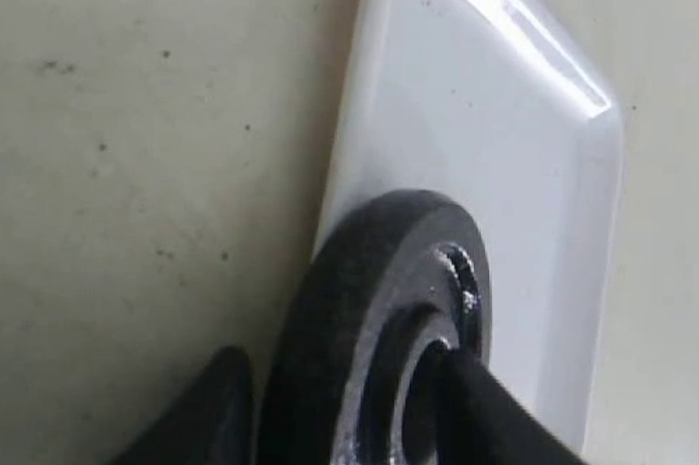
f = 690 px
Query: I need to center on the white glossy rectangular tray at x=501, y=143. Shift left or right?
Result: Right, that's it.
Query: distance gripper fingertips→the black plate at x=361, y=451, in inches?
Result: The black plate at x=361, y=451 is 0.7 in away.
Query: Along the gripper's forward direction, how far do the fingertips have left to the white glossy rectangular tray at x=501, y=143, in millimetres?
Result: Close to 120 mm.
